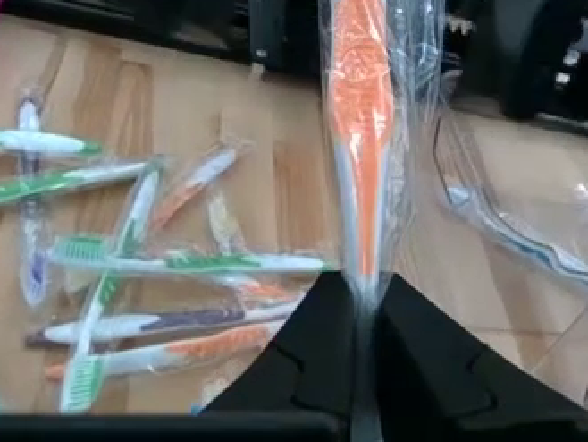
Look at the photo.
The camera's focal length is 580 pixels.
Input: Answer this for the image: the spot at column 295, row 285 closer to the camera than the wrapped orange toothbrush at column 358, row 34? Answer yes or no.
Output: no
